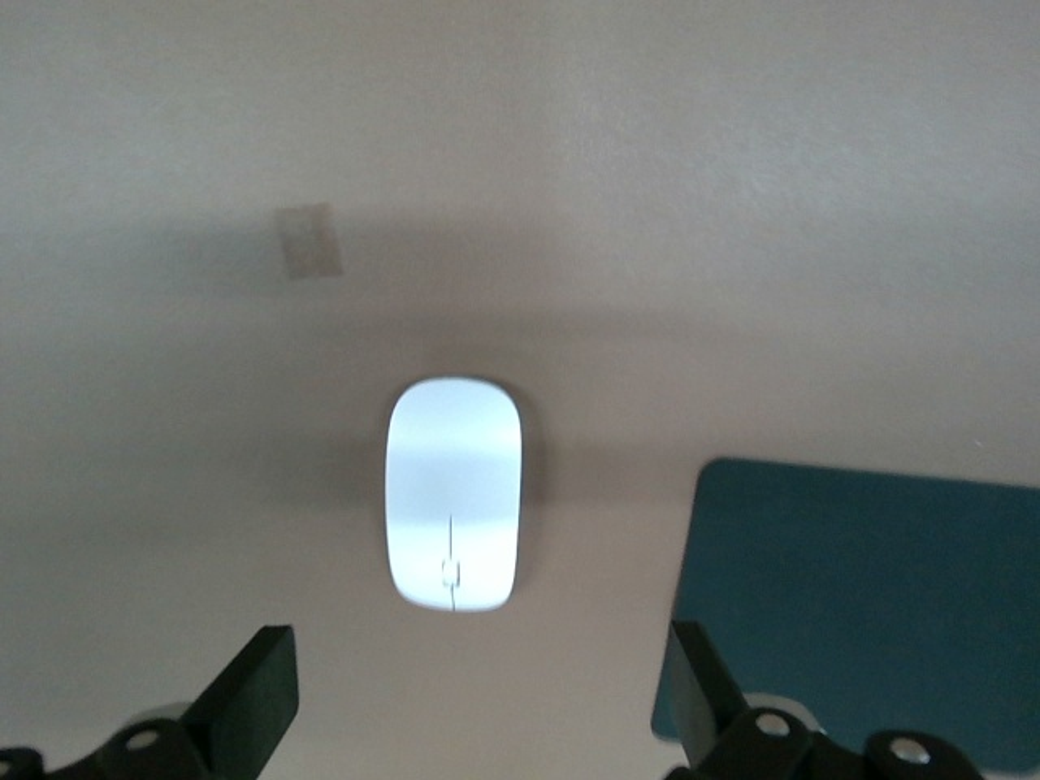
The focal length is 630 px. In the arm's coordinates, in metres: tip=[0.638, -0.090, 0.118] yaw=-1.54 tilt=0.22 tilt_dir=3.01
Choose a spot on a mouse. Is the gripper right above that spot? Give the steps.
Mouse: pixel (455, 493)
Where the gripper would land: (510, 461)
Offset right in the image ≈ -0.024 m
Offset up in the image ≈ -0.013 m
Image right, in the arm's axes = (cos(yaw), sin(yaw)) = (cos(-1.54), sin(-1.54)) = (0.031, -1.000)
Image up, in the arm's axes = (-sin(yaw), cos(yaw)) = (1.000, 0.031)
Move = offset right × image right + offset up × image up = -0.024 × (0.031, -1.000) + (-0.013) × (1.000, 0.031) = (-0.014, 0.024) m
New position = tip + move = (0.638, -0.090) + (-0.014, 0.024) = (0.624, -0.066) m
Length of the move = √((-0.014)² + 0.024²) = 0.028 m
Lined up (within 0.02 m)? 0.028 ≥ 0.02, so no
